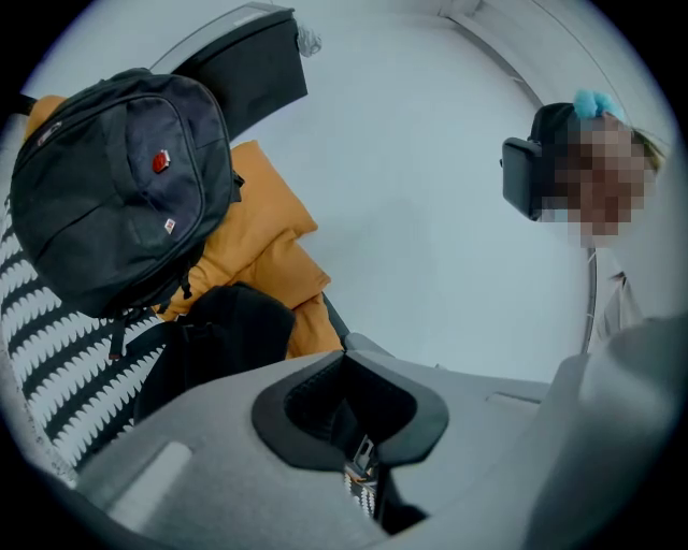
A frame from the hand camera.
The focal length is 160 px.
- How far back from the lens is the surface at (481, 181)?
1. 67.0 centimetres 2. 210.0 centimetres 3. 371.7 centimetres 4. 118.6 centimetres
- 1
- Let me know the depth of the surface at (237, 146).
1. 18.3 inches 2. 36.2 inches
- 1
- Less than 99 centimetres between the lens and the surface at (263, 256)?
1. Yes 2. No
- 1
